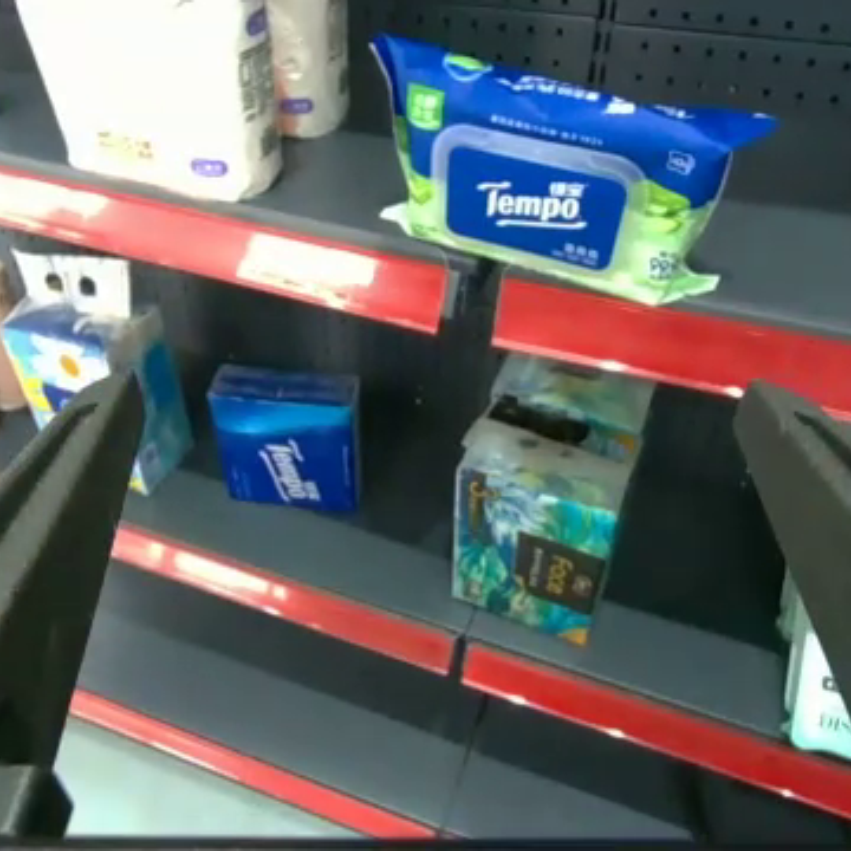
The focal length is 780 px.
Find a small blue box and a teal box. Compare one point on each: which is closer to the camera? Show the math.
Small blue box: at (284, 412), depth ≈ 77.7 cm
Teal box: at (537, 488), depth ≈ 61.2 cm
Compare the depths: 61.2 < 77.7
Answer: teal box
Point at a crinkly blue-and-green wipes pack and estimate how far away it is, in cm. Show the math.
Position in the image: (563, 176)
Edges: (535, 267), (573, 87)
Apparent span = sqrt((573 - 535)^2 + (267 - 87)^2) = 184 px
Physical span ≈ 9.6 cm
Distance from the camera = focal length * physical span / apparent span = 780 * 9.6 / 184 = 40.7 cm
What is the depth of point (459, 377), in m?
0.934
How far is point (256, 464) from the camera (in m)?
0.840
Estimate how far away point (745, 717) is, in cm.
66.6
